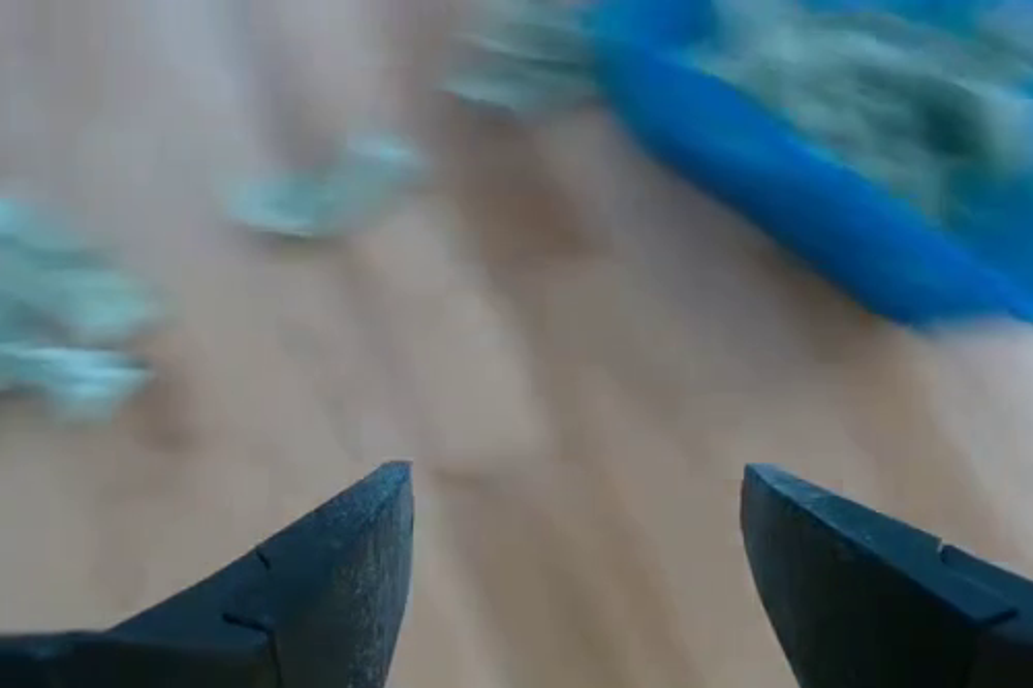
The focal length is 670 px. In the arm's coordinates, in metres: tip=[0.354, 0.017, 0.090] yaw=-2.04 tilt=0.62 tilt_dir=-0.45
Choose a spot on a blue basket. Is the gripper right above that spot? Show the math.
Blue basket: pixel (928, 275)
Spot straight below the gripper: (560, 518)
Gap right in the image ≈ 0.104 m
Gap up in the image ≈ 0.067 m
Image right, in the arm's axes = (cos(yaw), sin(yaw)) = (cos(-2.04), sin(-2.04)) = (-0.452, -0.892)
Image up, in the arm's axes = (-sin(yaw), cos(yaw)) = (0.892, -0.452)
Move = gap right × image right + gap up × image up = 0.104 × (-0.452, -0.892) + 0.067 × (0.892, -0.452) = (0.013, -0.123) m
Target = tip + move = (0.354, 0.017) + (0.013, -0.123) = (0.367, -0.106) m
Distance to move = √(0.013² + (-0.123)²) = 0.124 m
Lined up (within 0.02 m)? 0.124 ≥ 0.02, so no
